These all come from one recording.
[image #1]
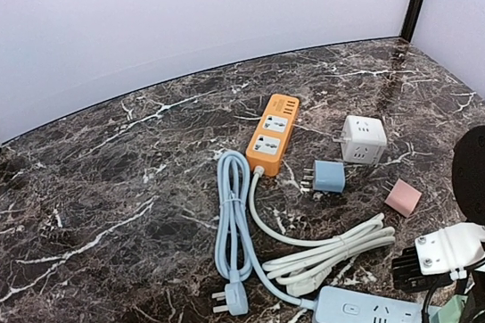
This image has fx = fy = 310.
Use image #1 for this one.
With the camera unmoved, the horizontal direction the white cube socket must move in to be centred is left.
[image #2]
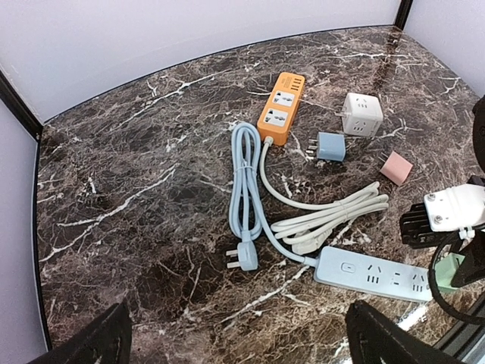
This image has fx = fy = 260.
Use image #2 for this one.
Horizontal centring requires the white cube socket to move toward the left.
